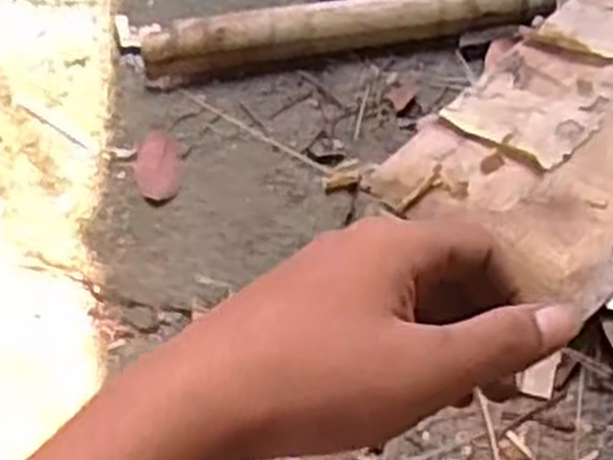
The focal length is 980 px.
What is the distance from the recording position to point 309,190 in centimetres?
117.0

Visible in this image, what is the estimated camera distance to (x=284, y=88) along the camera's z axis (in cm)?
128.0

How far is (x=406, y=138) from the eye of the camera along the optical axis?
1.229 meters

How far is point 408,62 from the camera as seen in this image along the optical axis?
4.405 ft

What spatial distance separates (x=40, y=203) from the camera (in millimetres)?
1131

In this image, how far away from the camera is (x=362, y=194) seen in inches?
45.85

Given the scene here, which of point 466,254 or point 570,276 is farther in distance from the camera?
point 570,276

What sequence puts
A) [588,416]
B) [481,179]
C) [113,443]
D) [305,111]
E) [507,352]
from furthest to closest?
1. [305,111]
2. [481,179]
3. [588,416]
4. [507,352]
5. [113,443]

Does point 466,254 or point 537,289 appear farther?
point 537,289

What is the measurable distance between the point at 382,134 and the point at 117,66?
36.5 cm

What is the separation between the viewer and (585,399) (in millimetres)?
957

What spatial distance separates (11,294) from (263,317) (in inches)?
32.94

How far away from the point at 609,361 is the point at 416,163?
336 mm

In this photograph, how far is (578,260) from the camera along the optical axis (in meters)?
1.013

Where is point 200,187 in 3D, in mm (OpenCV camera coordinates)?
(-125, -49, 1158)

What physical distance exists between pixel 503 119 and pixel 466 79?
14.5cm

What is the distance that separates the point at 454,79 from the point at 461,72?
0.060 ft

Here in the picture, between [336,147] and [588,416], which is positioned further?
[336,147]

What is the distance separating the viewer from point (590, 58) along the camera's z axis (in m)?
1.187

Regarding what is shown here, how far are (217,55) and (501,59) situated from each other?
0.361m

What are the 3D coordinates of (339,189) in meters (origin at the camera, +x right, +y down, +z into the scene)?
(0.039, -0.049, 1.170)

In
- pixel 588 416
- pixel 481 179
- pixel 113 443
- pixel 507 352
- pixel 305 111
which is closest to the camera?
pixel 113 443

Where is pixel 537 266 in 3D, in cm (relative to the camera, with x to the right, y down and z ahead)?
(24.2, 3.9, 101.8)
